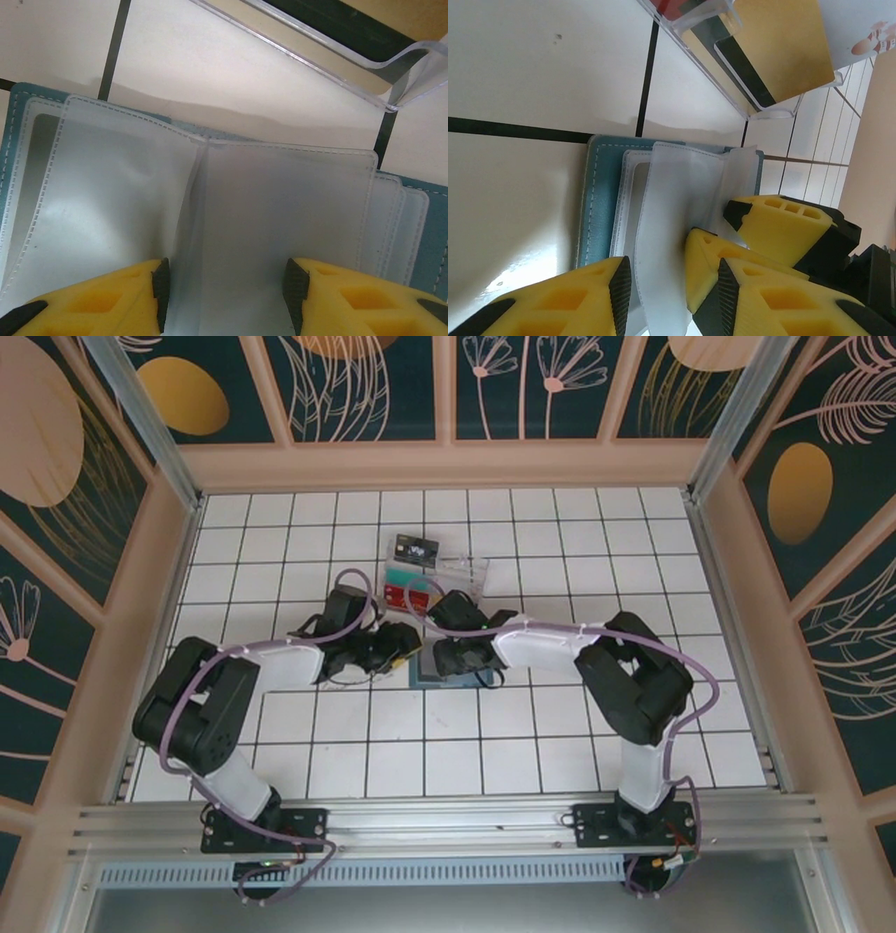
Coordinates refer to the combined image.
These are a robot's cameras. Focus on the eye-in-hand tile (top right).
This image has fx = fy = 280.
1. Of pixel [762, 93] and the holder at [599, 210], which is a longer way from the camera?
pixel [762, 93]
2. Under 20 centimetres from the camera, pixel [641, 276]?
Yes.
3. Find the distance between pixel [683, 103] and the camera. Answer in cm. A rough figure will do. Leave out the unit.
14
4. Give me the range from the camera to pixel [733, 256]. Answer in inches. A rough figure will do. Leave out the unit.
5
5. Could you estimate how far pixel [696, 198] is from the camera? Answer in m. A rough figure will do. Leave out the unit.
0.15
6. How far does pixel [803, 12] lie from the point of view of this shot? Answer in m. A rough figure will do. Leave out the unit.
0.12
